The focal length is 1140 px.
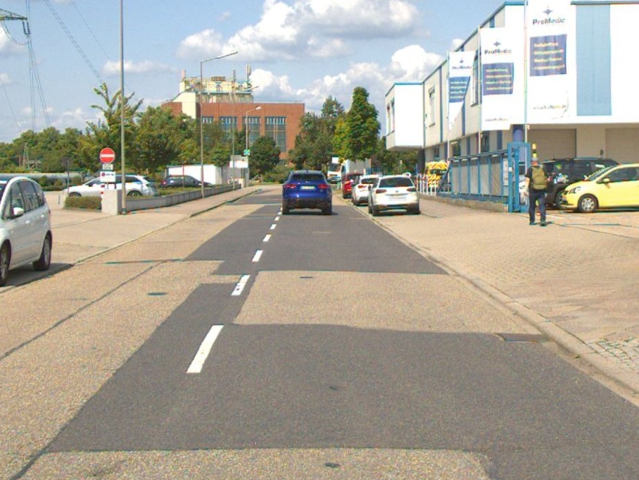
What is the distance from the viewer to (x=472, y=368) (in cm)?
996

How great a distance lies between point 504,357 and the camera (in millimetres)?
10698

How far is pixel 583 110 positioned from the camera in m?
64.8

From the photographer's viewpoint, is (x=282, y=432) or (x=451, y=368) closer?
(x=282, y=432)

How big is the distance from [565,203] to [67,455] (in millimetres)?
31525

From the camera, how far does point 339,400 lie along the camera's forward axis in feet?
27.0

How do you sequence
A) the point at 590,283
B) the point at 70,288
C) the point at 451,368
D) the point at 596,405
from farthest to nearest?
the point at 70,288 > the point at 590,283 > the point at 451,368 > the point at 596,405

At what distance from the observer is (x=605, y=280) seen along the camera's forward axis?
634 inches

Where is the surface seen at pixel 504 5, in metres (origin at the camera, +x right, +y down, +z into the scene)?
(10.59, -12.83, 64.57)

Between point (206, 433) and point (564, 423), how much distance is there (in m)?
2.34

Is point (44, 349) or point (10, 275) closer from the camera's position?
point (44, 349)

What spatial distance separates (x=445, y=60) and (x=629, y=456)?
5193cm

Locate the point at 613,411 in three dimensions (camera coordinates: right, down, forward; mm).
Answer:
(2081, 1154, 8120)

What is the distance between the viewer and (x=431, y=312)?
1398 centimetres

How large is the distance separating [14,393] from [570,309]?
7.08m

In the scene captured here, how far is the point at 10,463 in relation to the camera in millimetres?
6539

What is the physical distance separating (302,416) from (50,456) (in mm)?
1705

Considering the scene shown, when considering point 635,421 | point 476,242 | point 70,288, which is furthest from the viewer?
point 476,242

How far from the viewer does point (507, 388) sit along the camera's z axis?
8967 mm

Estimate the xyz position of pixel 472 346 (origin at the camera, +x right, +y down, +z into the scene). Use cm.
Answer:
(150, 99, 1124)

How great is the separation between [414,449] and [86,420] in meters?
2.25

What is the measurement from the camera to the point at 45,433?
23.8 feet

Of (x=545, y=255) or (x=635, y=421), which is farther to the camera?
(x=545, y=255)
